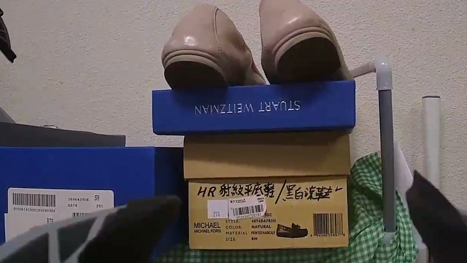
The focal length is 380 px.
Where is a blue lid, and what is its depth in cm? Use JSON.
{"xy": [252, 108], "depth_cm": 29.7}
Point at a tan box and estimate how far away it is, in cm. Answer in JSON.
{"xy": [266, 218], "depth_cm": 32.3}
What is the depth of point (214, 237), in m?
0.323
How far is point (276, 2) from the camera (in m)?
0.287
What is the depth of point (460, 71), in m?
0.665
